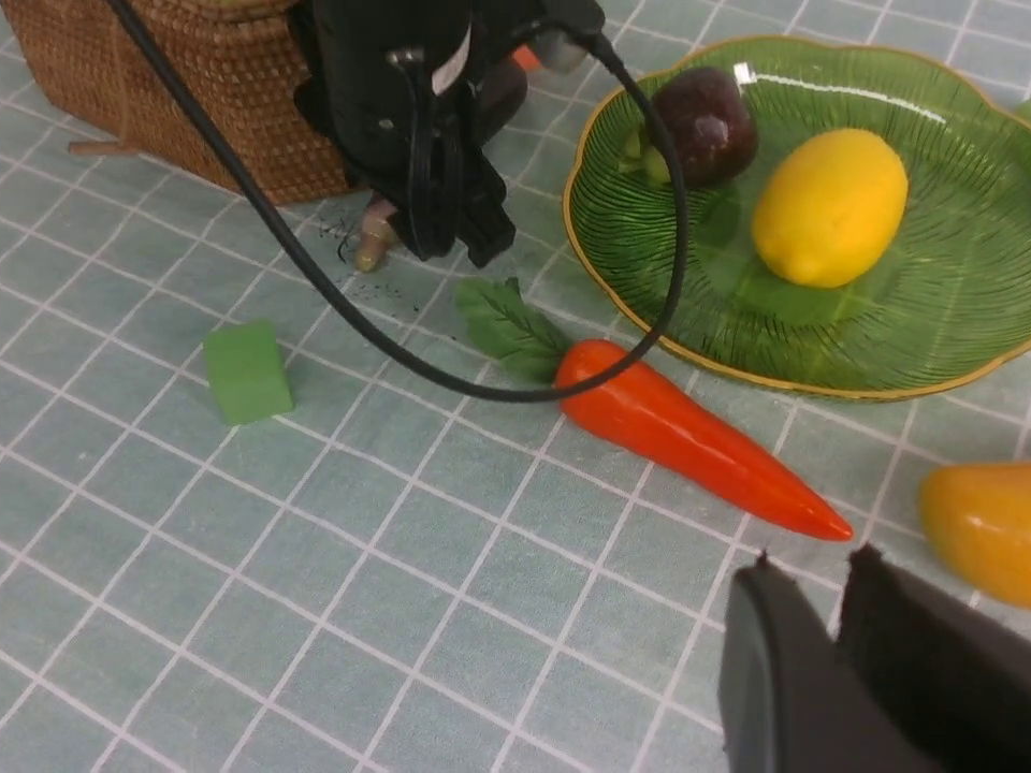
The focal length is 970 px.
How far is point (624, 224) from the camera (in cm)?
53.9
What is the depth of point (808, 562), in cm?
42.7
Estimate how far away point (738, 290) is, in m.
0.513
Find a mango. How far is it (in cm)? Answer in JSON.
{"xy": [1016, 533], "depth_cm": 38.2}
